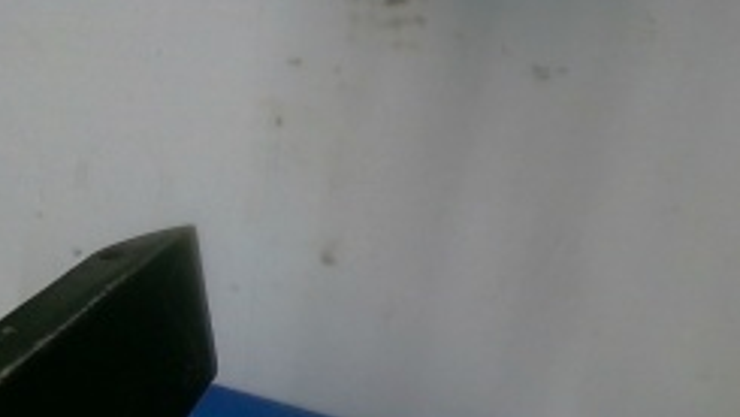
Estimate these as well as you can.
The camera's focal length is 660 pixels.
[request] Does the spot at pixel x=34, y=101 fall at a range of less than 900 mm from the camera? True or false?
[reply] true
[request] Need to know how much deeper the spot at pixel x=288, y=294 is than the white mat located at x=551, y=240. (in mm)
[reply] 51 mm
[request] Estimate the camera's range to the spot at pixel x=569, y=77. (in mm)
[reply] 301 mm
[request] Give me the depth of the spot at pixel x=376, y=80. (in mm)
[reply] 333 mm
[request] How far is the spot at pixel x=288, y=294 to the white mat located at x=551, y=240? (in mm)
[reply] 143 mm
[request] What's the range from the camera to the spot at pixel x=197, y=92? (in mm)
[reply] 368 mm
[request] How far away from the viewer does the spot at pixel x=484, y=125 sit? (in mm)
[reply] 316 mm
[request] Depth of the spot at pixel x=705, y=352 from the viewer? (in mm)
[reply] 289 mm
